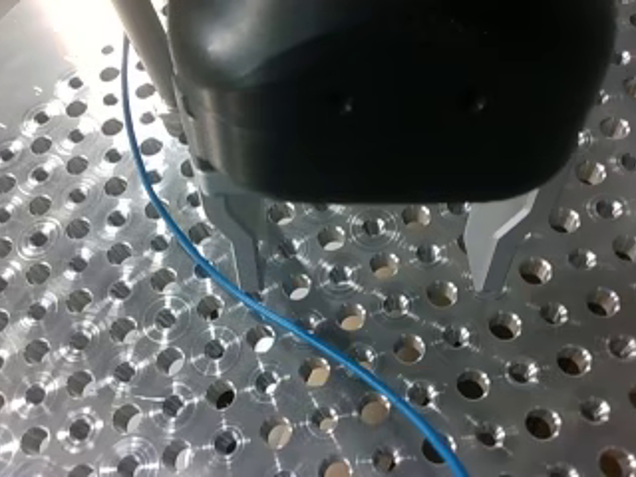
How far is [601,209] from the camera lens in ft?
0.612

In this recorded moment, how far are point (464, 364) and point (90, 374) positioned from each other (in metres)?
0.113

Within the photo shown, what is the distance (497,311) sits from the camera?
0.574 ft

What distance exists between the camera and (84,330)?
0.634 feet

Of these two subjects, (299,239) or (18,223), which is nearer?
(299,239)

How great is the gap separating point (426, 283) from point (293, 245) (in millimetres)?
45

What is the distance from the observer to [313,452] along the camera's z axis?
0.165 meters

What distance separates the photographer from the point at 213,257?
19.9 cm

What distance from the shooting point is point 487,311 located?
0.576 feet

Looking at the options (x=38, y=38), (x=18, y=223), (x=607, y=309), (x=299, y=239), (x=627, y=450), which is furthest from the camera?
(x=38, y=38)

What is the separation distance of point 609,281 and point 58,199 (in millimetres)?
186

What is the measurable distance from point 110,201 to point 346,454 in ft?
0.399

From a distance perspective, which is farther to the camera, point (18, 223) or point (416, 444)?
point (18, 223)

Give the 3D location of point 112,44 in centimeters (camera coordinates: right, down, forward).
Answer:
(-8.6, -8.1, 25.6)

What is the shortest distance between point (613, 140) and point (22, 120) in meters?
0.218

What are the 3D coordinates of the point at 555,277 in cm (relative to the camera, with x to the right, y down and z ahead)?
(7.0, 1.1, 17.7)

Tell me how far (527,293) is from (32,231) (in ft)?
0.551

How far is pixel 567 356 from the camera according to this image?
0.171 metres

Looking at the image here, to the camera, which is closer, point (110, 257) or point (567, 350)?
point (567, 350)

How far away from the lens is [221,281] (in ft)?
0.638

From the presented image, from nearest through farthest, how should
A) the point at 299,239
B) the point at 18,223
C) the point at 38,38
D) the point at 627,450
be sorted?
the point at 627,450 → the point at 299,239 → the point at 18,223 → the point at 38,38

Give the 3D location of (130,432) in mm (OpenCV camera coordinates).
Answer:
(-55, 57, 175)

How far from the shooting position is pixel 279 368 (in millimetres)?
177
